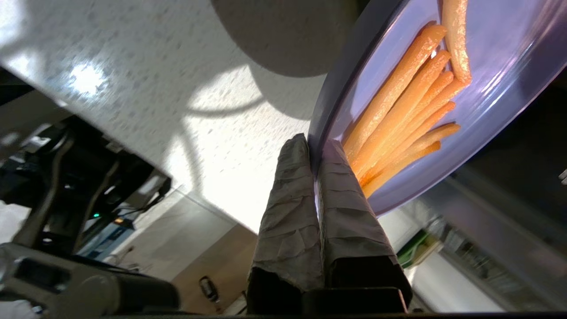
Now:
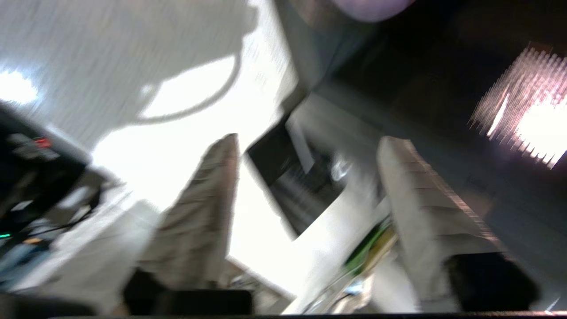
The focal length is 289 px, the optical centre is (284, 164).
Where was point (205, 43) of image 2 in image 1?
[290, 106]
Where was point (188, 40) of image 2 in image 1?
[277, 106]
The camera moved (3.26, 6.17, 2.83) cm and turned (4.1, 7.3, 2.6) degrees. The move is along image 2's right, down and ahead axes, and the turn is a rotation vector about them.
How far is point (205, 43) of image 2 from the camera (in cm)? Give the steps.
Match in image 1: (290, 106)
Lens distortion: small
With the camera's turn undone = (290, 106) rotated by (-4.1, -7.3, -2.6) degrees = (251, 128)
Disparity in y = 128 − 43 = 85 px
Pixels from centre = 128 − 164 = -36 px
Depth = (focal length × move down − pixels from centre × move ahead) / disparity = (289 × 6.17 − (-36) × 2.83) / 85 = (1783.13 − (-101.88)) / 85 = 1885.01 / 85 = 22.2 cm
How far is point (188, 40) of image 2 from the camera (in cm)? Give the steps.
Match in image 1: (277, 106)
Lens distortion: small
With the camera's turn undone = (277, 106) rotated by (-4.1, -7.3, -2.6) degrees = (238, 128)
Disparity in y = 128 − 40 = 88 px
Pixels from centre = 128 − 164 = -36 px
Depth = (focal length × move down − pixels from centre × move ahead) / disparity = (289 × 6.17 − (-36) × 2.83) / 88 = (1783.13 − (-101.88)) / 88 = 1885.01 / 88 = 21.4 cm
